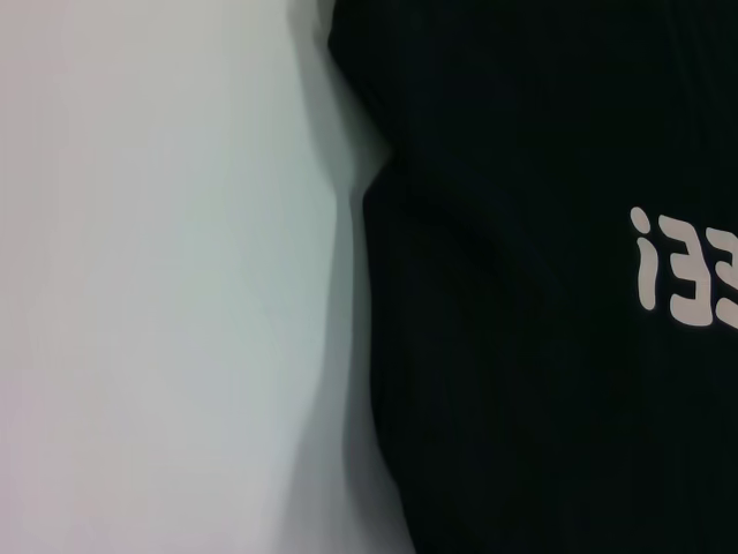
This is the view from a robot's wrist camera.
(1) Roughly how far is the surface at <377, 328> from the surface at <649, 405> in the actual scene? In centimeters, please.
Solution: 13.3 cm
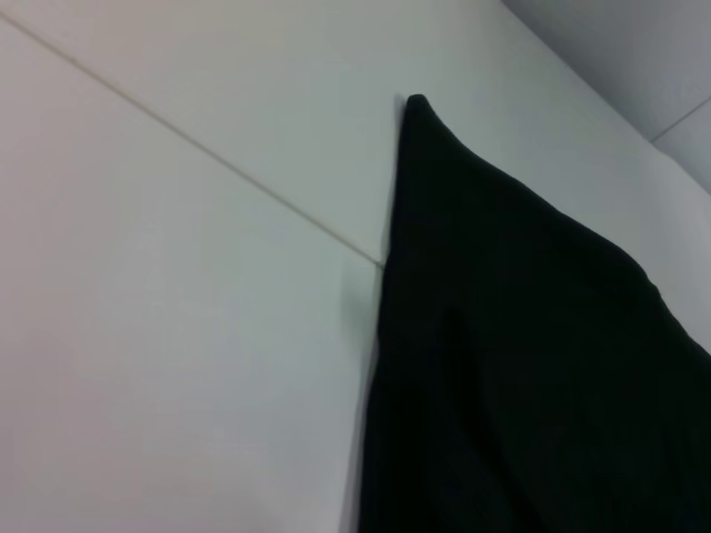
(2) Roughly how far is the surface at <709, 381> from the surface at <134, 121> in the actual scene? In centimeters, please.
Solution: 45.4 cm
